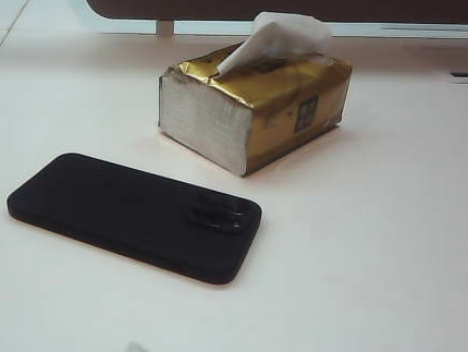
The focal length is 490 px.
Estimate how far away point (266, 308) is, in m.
0.273
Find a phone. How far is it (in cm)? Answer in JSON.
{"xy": [181, 227], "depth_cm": 31.2}
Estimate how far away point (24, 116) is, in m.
0.451
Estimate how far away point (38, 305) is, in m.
0.271
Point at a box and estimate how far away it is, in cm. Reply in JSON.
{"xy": [244, 118], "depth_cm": 35.1}
